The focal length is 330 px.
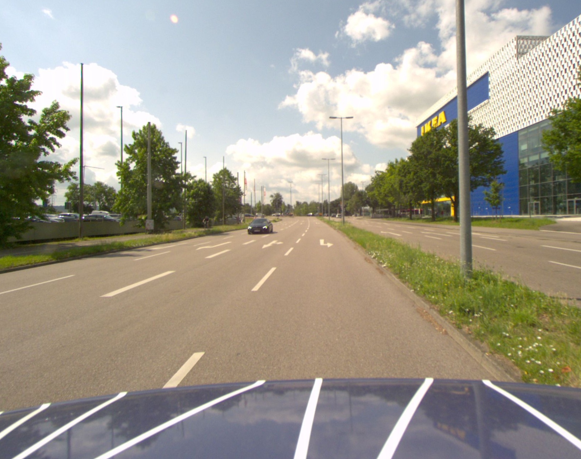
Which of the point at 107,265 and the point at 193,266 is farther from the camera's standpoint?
the point at 107,265

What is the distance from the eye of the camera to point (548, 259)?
10782mm

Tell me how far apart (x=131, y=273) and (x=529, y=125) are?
6317cm

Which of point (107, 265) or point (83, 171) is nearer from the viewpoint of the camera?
point (107, 265)

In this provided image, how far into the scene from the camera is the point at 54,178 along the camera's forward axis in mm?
17611

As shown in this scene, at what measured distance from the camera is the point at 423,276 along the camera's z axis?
6261 millimetres

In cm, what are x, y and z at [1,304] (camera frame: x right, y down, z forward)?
(-586, 153, 735)

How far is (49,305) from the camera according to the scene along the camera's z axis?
7125 millimetres

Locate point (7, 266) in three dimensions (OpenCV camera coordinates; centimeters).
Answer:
(-940, 121, 1197)

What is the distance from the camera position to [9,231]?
1712 centimetres

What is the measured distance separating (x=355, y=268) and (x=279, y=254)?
5171 millimetres

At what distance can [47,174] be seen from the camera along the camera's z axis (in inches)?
706

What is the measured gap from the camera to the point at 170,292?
770cm

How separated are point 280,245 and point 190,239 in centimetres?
1023

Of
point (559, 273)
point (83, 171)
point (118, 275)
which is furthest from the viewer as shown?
point (83, 171)

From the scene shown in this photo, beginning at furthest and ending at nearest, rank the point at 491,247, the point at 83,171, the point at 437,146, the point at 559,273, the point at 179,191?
the point at 437,146
the point at 179,191
the point at 83,171
the point at 491,247
the point at 559,273

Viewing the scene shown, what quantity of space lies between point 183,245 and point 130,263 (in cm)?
723

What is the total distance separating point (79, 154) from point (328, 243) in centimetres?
1670

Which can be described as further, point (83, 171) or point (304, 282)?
point (83, 171)

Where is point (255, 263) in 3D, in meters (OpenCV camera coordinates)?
(-1.16, 1.19, 11.70)

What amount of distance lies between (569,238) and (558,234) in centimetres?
317

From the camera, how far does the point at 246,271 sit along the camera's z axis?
9.99 metres

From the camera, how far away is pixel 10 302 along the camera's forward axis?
7618mm
